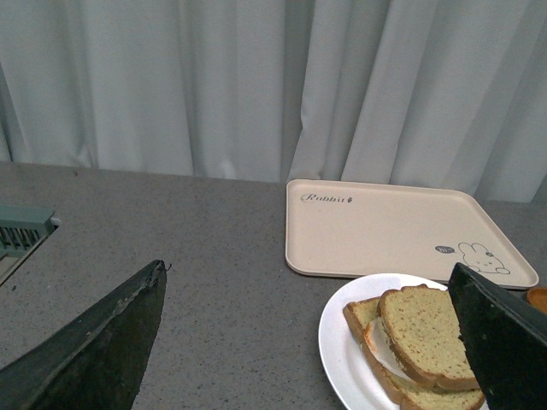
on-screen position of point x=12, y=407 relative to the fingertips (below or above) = below
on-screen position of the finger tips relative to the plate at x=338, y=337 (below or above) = above
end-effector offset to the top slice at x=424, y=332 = right 5.5 inches, down 8.1 inches, forward 5.9 inches
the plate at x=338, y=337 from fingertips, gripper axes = right 2.4 inches, down 9.6 inches, forward 6.9 inches
